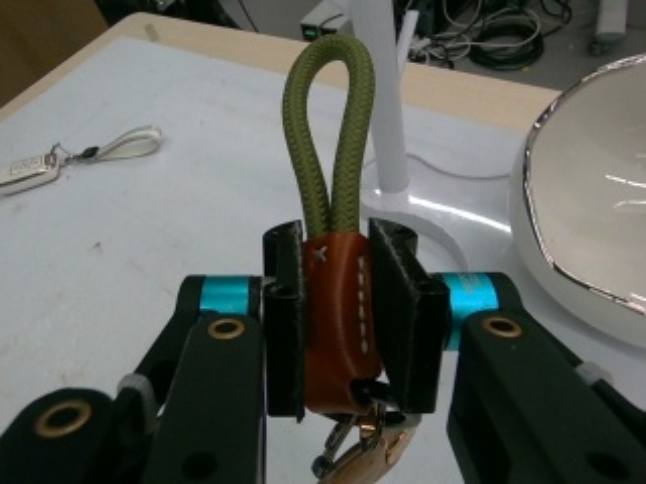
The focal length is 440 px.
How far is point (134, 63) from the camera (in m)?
0.548
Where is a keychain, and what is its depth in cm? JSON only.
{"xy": [336, 313], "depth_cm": 9.1}
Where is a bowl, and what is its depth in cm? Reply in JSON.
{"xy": [640, 202], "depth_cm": 22.8}
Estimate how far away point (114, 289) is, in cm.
33.3
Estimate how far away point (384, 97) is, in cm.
24.5
